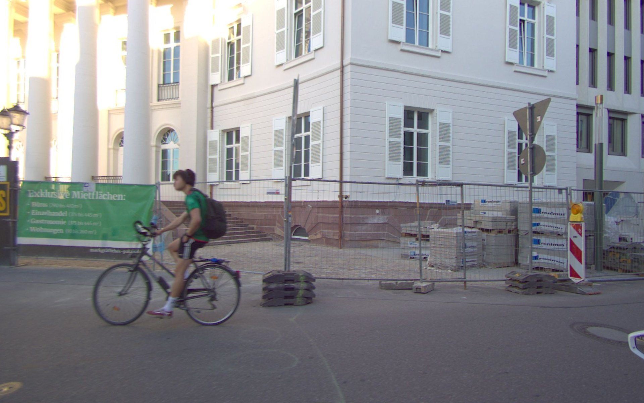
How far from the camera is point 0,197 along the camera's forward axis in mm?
7875

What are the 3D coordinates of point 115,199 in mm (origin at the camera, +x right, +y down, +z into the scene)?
(-4937, -102, 7797)

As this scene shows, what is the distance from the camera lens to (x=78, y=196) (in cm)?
784

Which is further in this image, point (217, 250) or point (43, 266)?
point (43, 266)

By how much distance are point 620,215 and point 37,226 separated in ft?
57.9

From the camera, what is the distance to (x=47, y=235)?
789cm

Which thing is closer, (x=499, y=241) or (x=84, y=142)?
(x=499, y=241)

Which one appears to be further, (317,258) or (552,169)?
(552,169)

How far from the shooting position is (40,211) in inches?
311

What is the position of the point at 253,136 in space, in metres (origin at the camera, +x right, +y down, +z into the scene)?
(-3.36, -3.07, 15.62)

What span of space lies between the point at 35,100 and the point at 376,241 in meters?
16.7

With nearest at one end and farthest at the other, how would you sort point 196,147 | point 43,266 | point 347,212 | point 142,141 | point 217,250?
point 217,250 → point 43,266 → point 347,212 → point 142,141 → point 196,147

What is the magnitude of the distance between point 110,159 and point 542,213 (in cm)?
2050

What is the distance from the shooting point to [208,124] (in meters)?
17.3

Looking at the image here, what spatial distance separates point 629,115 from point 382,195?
1556 centimetres

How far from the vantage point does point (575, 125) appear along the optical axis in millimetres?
16761

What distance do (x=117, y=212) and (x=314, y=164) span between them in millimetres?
7160

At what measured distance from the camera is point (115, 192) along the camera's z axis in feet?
25.6

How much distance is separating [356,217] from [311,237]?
89.1 inches

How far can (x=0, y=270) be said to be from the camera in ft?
23.3

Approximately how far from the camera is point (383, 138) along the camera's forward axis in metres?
12.4

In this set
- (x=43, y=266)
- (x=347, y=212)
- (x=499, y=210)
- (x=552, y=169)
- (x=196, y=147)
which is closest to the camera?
(x=43, y=266)

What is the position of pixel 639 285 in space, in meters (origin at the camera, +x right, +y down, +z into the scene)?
(6.13, 1.53, 6.43)
